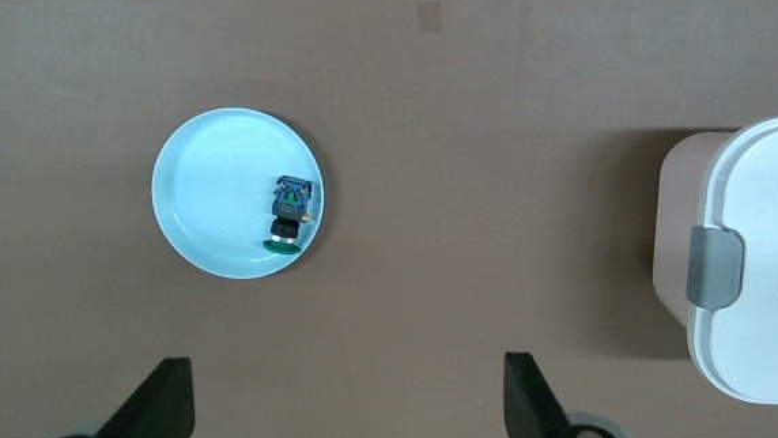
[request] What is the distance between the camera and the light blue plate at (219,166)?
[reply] Roughly 568 millimeters
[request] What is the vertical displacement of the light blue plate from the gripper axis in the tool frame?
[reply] Up 25 millimeters
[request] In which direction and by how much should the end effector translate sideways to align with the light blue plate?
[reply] Left 169 millimeters
